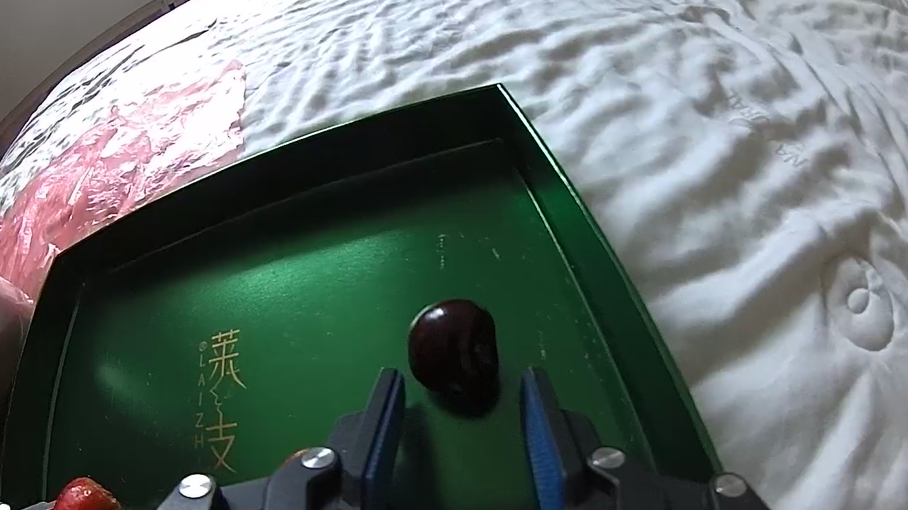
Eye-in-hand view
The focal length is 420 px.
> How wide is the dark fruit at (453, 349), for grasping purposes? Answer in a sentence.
Width-wise, the dark fruit at (453, 349) comes in at 3cm.
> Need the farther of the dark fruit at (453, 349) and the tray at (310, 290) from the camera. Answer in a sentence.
Between the dark fruit at (453, 349) and the tray at (310, 290), the greater distance from the camera belongs to the tray.
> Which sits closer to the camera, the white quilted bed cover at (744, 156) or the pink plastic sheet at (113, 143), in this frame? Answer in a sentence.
Of the white quilted bed cover at (744, 156) and the pink plastic sheet at (113, 143), the one in front from the camera's view is the white quilted bed cover.
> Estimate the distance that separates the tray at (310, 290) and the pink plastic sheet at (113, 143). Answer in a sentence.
The actual distance between the tray at (310, 290) and the pink plastic sheet at (113, 143) is close to 32cm.
